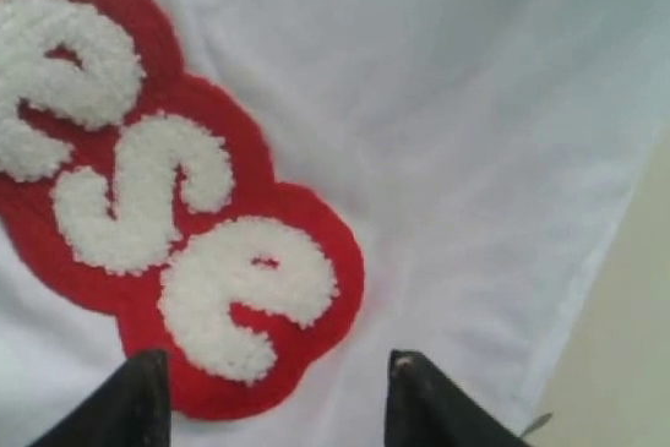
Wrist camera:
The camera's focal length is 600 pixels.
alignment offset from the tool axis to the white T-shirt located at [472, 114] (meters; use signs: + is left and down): (-0.055, -0.043)
